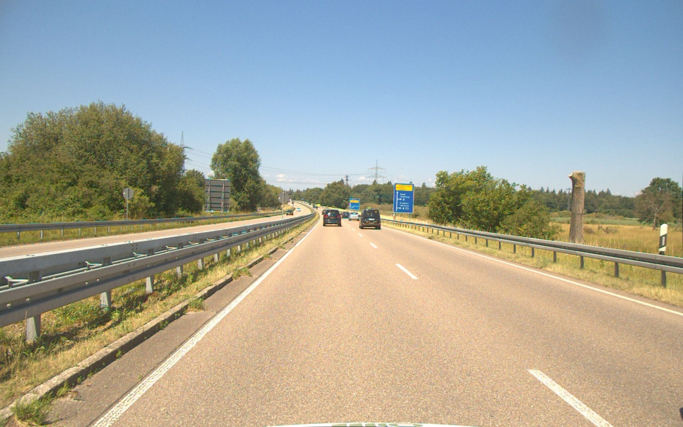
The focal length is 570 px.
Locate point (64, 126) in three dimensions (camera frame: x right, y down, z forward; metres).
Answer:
(-25.29, -7.15, 51.33)

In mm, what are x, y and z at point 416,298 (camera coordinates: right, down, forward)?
(1248, 1535, 10415)

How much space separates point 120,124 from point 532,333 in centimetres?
5080

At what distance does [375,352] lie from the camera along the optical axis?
6.32 metres

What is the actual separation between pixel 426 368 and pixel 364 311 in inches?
131

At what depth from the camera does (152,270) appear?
911cm

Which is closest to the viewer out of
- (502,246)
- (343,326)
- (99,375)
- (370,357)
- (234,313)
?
(99,375)

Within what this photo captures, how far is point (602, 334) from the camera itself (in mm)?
7494

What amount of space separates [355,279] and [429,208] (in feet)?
141

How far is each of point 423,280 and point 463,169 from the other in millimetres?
42886

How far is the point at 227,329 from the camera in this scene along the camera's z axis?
7.56m

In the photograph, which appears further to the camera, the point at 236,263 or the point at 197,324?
the point at 236,263

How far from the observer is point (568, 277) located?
14.4 metres

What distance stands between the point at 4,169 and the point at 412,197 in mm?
44251

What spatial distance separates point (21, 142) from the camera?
1957 inches

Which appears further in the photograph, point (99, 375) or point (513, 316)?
point (513, 316)

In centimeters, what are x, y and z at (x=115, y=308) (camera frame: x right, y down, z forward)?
(-333, 134, 823)

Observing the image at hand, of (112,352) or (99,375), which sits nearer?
(99,375)

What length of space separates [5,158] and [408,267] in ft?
142

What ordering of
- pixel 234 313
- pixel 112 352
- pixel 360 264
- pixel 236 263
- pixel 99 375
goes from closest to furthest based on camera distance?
1. pixel 99 375
2. pixel 112 352
3. pixel 234 313
4. pixel 236 263
5. pixel 360 264

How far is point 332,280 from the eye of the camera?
13.1 metres

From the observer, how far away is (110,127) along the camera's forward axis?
49725 mm

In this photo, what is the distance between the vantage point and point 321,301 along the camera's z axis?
9904 millimetres
